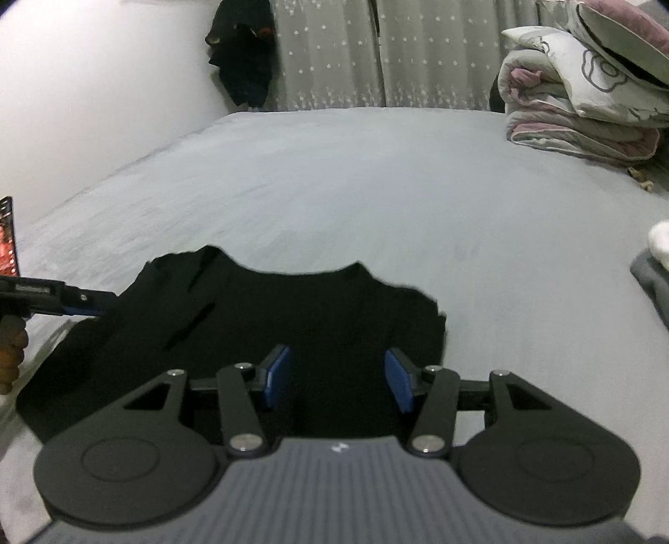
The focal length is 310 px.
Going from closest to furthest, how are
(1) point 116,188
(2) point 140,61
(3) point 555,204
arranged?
(3) point 555,204
(1) point 116,188
(2) point 140,61

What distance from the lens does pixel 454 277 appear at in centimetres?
27.2

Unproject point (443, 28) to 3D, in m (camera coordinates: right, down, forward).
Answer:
(0.743, -1.740, 1.568)

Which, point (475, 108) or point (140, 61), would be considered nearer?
point (140, 61)

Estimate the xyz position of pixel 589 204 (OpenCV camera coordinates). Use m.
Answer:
(0.395, -0.113, 0.358)

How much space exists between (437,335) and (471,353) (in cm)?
3.4

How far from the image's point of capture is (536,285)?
9.66 inches

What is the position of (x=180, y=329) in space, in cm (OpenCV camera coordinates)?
(-12.8, 4.4, 22.7)

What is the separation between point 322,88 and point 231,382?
2.577 meters

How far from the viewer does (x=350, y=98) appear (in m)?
2.145

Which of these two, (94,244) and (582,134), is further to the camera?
(582,134)

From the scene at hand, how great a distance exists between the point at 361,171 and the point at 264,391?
0.494 metres

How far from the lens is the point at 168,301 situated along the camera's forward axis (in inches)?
10.25

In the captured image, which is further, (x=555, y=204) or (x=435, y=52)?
(x=435, y=52)

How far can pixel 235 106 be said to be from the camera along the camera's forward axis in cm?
221.3

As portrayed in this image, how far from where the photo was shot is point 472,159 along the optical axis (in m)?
0.543

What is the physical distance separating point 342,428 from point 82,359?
21.1cm

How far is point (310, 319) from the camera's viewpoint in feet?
0.744

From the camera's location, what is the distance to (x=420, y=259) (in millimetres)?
300

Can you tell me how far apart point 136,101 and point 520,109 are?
2118 mm

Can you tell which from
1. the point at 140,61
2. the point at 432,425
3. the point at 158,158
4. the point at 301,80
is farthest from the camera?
the point at 301,80

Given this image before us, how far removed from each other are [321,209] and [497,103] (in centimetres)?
159.2

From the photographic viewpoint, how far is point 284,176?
55.0 cm
